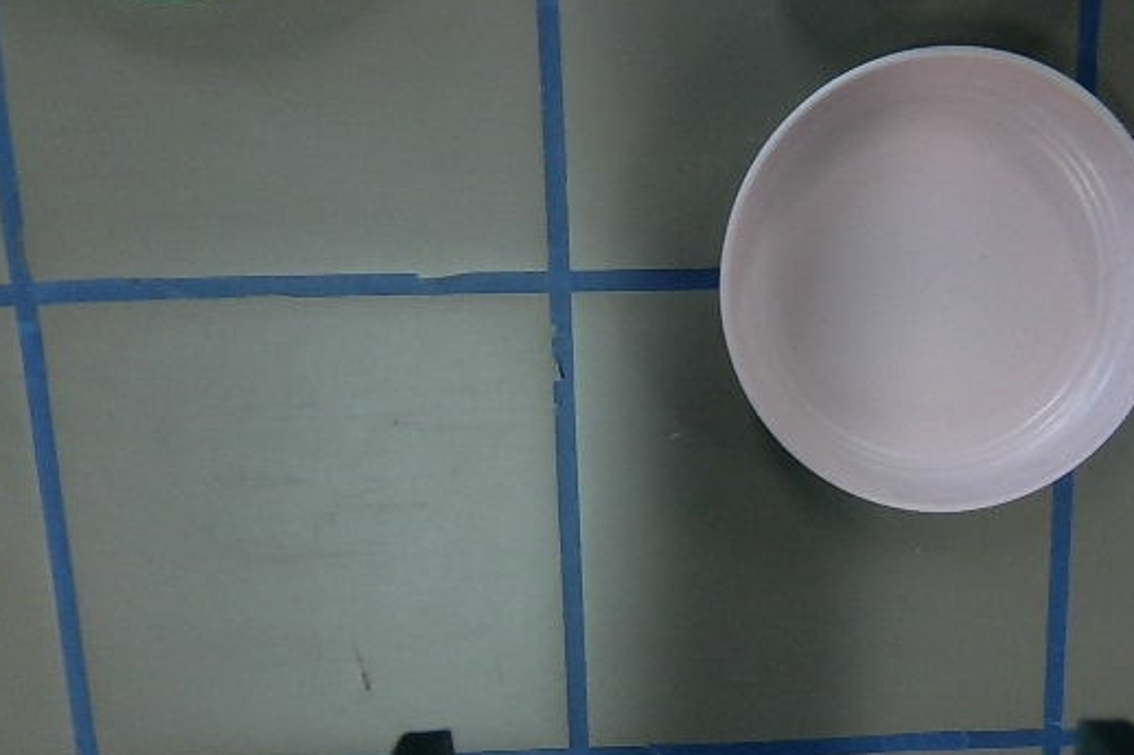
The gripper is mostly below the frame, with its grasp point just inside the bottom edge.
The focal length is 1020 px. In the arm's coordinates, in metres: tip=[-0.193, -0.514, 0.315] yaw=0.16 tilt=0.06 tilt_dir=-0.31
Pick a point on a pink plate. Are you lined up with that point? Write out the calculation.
Pink plate: pixel (949, 279)
Going straight down, the gripper lands at: (677, 411)
Gap right in the image ≈ 0.127 m
Gap up in the image ≈ 0.060 m
Image right, in the arm's axes = (cos(yaw), sin(yaw)) = (cos(0.16), sin(0.16)) = (0.987, 0.159)
Image up, in the arm's axes = (-sin(yaw), cos(yaw)) = (-0.159, 0.987)
Move = gap right * image right + gap up * image up = 0.127 * (0.987, 0.159) + 0.060 * (-0.159, 0.987) = (0.116, 0.079) m
Goal = tip + move = (-0.193, -0.514) + (0.116, 0.079) = (-0.077, -0.435) m
Length of the move = sqrt(0.116^2 + 0.079^2) = 0.140 m
Lined up (within 0.02 m)? 0.140 >= 0.02, so no
